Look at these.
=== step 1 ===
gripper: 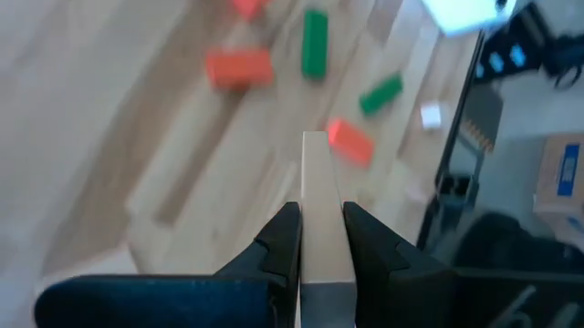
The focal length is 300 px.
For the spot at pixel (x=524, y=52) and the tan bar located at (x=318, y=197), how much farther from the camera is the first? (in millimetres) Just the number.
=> 543
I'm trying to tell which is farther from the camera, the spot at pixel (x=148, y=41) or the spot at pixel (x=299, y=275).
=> spot at pixel (x=148, y=41)
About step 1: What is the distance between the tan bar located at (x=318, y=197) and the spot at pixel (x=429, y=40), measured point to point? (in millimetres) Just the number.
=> 458
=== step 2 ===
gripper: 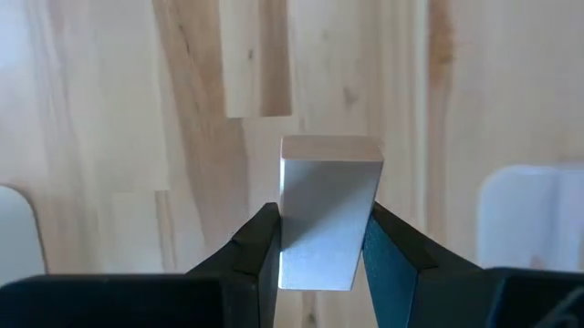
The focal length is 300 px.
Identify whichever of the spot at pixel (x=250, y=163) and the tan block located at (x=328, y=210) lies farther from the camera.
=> spot at pixel (x=250, y=163)
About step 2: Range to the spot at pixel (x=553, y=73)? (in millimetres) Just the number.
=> 186
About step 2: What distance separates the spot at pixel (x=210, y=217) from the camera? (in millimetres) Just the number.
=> 208
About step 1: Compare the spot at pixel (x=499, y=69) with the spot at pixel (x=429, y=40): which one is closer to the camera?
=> spot at pixel (x=429, y=40)
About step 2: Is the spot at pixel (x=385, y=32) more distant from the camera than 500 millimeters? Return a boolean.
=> false
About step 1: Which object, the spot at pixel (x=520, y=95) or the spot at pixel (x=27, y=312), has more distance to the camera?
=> spot at pixel (x=520, y=95)
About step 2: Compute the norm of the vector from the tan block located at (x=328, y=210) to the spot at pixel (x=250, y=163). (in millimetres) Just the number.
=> 117
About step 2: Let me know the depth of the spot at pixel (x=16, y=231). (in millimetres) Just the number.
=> 202
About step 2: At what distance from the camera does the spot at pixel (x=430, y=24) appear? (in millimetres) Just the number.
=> 186
